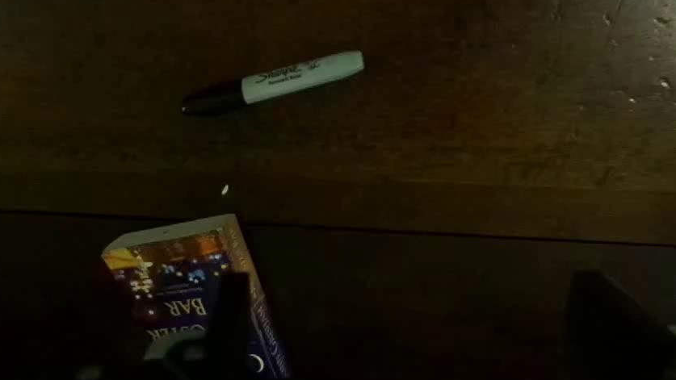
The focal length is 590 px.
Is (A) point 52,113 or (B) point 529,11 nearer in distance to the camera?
(B) point 529,11

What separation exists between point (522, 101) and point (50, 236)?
398mm

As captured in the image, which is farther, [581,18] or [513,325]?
[513,325]

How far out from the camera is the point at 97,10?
0.416m

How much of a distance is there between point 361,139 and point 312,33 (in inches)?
3.11

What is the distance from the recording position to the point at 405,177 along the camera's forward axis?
0.427 m

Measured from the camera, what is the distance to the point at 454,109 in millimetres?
402

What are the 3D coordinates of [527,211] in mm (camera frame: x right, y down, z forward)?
(132, 16, 422)

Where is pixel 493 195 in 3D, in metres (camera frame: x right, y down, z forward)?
(0.108, 0.004, 0.422)

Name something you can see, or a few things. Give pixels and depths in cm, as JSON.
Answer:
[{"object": "blue book", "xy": [178, 273], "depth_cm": 48.4}]

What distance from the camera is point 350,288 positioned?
47.3cm

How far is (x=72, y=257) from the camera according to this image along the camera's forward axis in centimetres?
50.8

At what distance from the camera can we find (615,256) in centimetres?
42.4

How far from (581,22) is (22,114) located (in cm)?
40.7

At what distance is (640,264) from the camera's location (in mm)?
423

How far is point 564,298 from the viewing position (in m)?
0.443

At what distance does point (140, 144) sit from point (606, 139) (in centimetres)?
33.0
